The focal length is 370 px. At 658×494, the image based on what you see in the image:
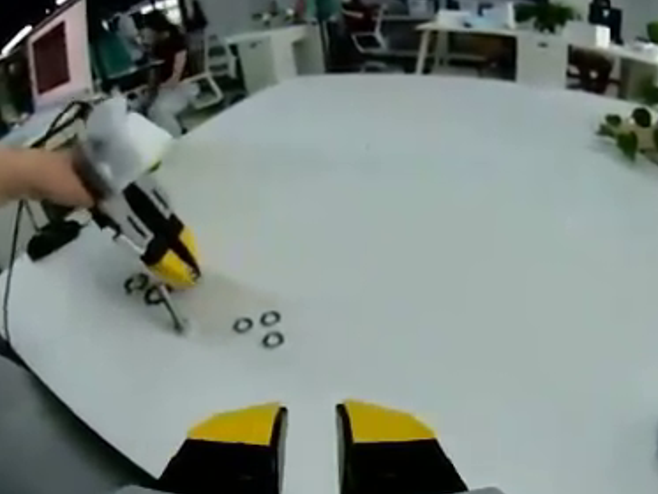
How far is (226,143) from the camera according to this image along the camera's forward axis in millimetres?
758

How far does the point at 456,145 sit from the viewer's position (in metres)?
0.613

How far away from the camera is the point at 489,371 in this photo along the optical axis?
0.892 feet

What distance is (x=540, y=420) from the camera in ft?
0.744

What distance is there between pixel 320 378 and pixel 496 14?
3389mm

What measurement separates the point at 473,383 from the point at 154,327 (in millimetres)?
310

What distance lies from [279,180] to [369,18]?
175.02 inches

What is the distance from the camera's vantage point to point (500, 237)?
0.403 m

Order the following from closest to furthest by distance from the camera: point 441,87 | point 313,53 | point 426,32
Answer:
point 441,87, point 426,32, point 313,53

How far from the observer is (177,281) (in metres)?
0.366

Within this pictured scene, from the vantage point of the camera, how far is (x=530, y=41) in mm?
2186

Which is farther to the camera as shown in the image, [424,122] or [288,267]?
[424,122]

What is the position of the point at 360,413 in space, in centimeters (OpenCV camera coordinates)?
(1.0, 4.8, 9.9)

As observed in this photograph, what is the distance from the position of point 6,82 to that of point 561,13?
651.3cm

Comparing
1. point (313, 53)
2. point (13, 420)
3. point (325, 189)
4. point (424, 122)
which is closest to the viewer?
point (13, 420)

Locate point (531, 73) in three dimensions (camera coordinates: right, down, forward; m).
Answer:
(1.580, -1.302, 2.313)

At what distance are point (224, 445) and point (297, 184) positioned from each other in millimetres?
500

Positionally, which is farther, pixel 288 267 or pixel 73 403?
pixel 288 267

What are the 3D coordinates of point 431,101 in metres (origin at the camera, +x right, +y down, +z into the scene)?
(0.254, -0.351, 0.835)

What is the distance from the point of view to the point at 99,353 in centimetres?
32.5

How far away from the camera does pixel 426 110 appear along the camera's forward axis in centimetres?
78.2

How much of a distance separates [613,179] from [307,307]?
53.4cm

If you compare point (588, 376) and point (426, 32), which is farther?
point (426, 32)
